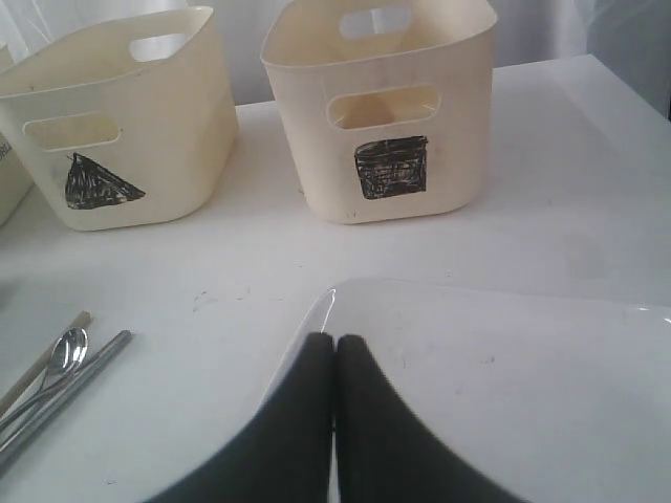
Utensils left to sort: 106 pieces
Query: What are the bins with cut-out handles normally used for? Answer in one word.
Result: Storage
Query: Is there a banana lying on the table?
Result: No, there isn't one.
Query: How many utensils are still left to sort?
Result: There are 106 pieces left to sort.
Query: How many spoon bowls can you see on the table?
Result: There is one spoon bowl visible.
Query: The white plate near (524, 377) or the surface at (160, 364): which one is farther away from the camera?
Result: The surface at (160, 364).
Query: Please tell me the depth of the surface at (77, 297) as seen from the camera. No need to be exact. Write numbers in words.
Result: Forty-six centimetres.
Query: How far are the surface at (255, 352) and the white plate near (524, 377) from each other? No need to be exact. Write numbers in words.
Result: Eighteen centimetres.
